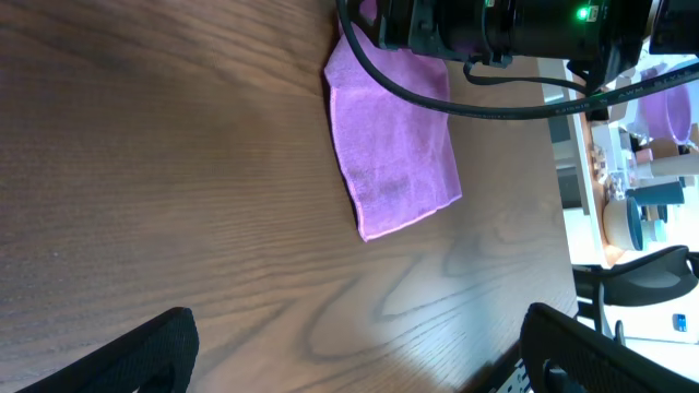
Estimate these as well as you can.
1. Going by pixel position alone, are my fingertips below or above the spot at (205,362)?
above
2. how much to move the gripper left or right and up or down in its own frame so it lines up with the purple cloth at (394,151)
right 5 cm, down 6 cm
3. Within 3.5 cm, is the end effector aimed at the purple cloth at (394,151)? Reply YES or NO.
NO
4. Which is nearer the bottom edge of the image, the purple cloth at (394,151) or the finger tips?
the finger tips
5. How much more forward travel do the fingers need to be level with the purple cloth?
33 cm
